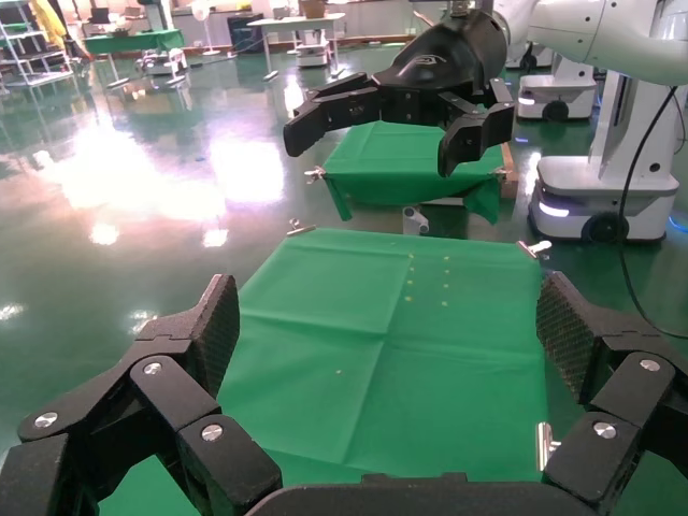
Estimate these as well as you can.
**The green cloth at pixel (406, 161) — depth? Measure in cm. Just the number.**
151.6

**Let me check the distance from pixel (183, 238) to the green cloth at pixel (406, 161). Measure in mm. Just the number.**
1343

